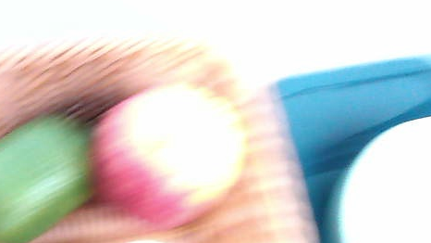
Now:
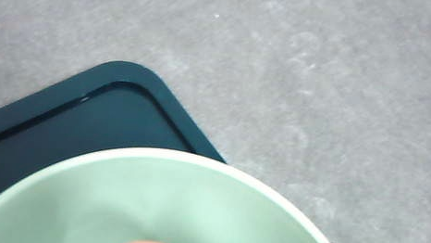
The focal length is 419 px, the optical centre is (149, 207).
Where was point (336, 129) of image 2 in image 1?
out of view
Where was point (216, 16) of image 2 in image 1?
out of view
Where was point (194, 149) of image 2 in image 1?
out of view
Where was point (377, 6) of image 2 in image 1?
out of view
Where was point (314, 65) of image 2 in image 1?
out of view
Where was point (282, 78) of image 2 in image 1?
out of view
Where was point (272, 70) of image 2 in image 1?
out of view
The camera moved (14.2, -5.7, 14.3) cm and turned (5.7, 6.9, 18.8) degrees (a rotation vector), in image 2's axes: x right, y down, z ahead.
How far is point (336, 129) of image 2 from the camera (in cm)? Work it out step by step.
In image 1: out of view, so can't triangulate
Depth: about 23.8 cm
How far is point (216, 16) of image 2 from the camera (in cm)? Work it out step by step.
In image 1: out of view, so can't triangulate
Depth: about 26.0 cm
